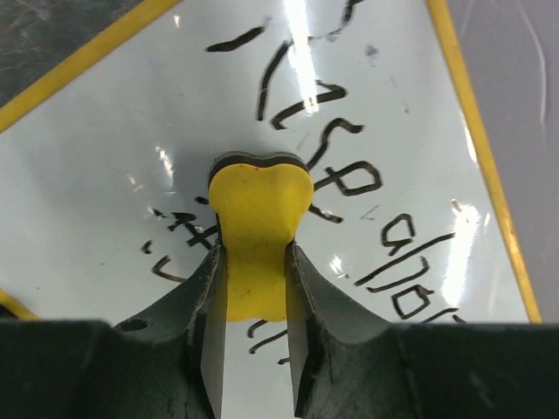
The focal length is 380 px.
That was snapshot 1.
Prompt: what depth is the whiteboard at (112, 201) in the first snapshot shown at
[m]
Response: 0.149 m

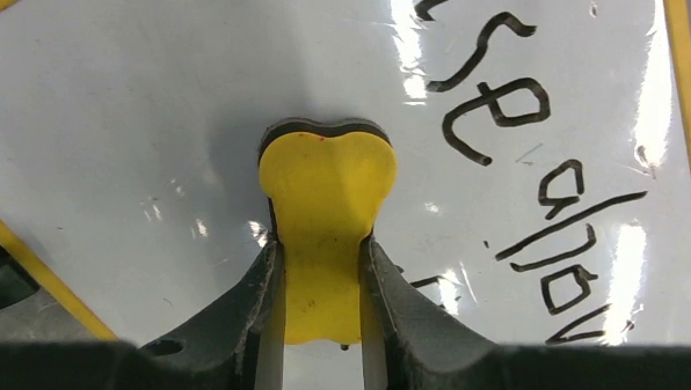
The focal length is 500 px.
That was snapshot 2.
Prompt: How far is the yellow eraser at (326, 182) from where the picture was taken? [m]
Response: 0.132 m

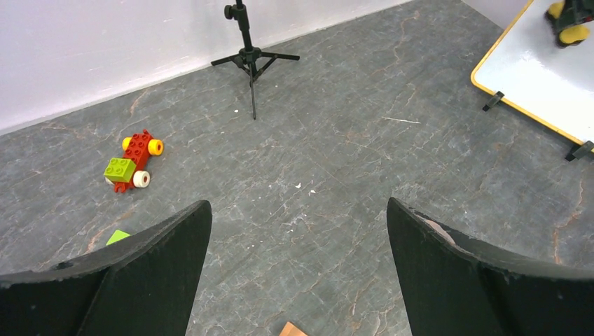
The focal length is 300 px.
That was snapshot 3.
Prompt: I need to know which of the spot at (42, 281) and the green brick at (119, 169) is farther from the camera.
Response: The green brick at (119, 169)

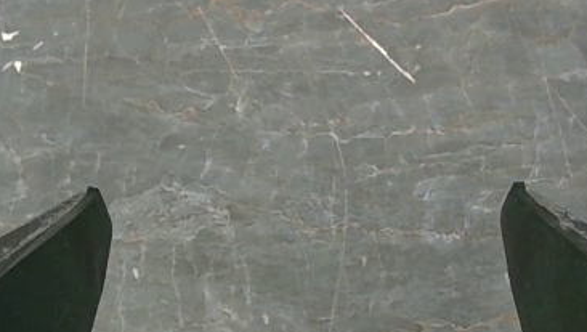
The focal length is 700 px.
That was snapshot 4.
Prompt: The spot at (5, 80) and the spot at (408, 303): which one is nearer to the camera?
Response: The spot at (408, 303)

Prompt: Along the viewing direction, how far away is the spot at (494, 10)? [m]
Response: 0.412 m

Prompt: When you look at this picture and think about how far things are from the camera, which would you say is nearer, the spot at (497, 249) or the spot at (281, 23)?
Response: The spot at (497, 249)

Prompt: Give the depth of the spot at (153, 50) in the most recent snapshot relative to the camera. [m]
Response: 0.422 m

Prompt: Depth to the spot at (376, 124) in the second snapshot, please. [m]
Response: 0.139 m

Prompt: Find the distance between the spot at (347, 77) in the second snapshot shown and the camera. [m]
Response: 0.132 m

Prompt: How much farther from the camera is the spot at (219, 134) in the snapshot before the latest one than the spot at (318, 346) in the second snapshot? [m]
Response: 0.369 m

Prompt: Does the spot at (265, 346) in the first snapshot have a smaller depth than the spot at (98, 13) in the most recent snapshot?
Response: Yes

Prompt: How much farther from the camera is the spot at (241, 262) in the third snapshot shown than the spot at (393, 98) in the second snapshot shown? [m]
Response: 0.292 m

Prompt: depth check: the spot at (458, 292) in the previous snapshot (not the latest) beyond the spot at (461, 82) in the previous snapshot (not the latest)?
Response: No

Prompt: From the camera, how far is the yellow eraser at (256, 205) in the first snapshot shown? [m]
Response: 0.135 m

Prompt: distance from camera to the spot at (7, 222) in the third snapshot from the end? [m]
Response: 0.140 m

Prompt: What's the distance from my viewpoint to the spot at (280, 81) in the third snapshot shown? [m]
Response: 0.616 m

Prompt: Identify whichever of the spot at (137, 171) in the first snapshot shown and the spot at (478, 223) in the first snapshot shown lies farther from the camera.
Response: The spot at (478, 223) in the first snapshot shown

